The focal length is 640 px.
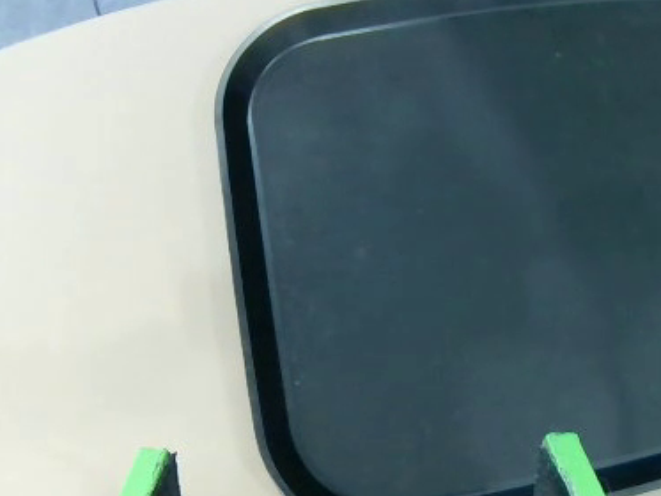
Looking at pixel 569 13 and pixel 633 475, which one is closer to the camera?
pixel 633 475

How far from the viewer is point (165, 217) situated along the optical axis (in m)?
0.317

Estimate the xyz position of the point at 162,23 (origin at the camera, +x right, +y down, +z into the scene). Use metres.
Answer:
(-0.097, -0.129, 0.345)

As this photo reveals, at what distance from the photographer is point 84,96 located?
33.9 cm

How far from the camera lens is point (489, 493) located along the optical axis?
0.267 meters

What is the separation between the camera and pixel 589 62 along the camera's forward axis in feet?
1.018

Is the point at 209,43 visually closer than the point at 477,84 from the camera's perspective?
No

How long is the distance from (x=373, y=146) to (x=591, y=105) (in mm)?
115

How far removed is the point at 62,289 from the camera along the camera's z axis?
12.35 inches

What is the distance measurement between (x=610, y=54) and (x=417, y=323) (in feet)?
0.586

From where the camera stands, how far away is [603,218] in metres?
0.291

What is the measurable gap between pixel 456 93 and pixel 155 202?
0.532 ft

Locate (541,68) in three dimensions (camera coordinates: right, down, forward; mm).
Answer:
(108, -94, 312)

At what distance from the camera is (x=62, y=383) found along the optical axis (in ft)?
0.993

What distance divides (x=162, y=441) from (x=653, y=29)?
0.338 m

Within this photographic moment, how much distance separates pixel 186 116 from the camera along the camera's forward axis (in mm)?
329

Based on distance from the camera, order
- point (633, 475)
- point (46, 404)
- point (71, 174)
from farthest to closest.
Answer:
point (71, 174) > point (46, 404) > point (633, 475)

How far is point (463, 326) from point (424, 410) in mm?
42

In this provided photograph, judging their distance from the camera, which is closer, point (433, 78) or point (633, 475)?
point (633, 475)

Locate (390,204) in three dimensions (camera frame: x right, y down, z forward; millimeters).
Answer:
(28, -21, 303)

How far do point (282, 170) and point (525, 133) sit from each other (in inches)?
4.78

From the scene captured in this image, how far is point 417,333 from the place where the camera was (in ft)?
0.942

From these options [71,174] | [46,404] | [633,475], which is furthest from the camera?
[71,174]
